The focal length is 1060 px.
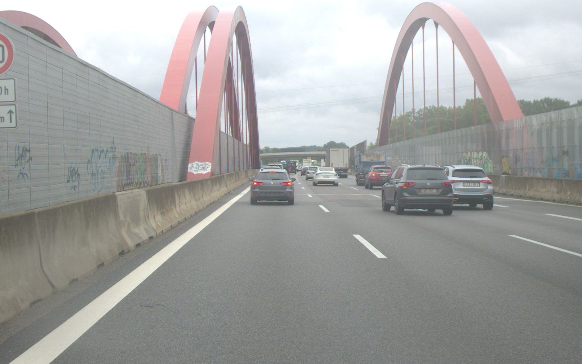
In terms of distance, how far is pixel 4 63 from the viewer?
17361 millimetres

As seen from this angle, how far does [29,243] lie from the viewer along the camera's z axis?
11534mm

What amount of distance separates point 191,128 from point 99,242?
4788 centimetres

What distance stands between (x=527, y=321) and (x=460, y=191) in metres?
22.2

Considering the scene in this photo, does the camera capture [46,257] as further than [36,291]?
Yes

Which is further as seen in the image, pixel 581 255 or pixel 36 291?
pixel 581 255

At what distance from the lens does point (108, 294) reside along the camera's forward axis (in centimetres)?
1249

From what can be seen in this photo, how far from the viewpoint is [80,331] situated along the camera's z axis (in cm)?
977

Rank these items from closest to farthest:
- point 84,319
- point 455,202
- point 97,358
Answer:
1. point 97,358
2. point 84,319
3. point 455,202

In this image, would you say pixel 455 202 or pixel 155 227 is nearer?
pixel 155 227

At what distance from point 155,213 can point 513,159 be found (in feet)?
144

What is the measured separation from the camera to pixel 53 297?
1185 cm

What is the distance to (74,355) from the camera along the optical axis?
27.9 feet

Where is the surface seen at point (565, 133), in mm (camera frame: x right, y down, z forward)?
(13519, -2346, 52221)

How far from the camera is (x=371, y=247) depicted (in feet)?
65.4

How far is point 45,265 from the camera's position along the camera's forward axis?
40.1 feet

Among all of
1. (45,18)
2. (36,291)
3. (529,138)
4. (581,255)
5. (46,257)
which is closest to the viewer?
(36,291)

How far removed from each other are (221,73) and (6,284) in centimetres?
6349

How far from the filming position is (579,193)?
45.0m

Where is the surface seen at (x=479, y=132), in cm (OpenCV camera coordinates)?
(1344, -354, 7567)

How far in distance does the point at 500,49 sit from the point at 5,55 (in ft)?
206

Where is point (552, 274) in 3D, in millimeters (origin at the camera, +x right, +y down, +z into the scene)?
(3807, 1335, 15472)

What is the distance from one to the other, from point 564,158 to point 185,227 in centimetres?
3060
